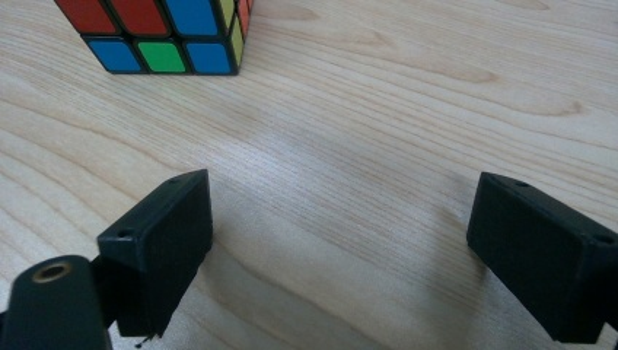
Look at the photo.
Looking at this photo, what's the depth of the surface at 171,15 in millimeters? 107mm
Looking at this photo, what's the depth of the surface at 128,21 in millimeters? 110mm
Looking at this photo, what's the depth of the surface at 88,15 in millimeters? 108mm
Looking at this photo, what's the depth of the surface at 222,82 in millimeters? 130mm
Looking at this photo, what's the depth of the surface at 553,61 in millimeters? 134mm
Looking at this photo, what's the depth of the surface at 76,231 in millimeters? 101mm
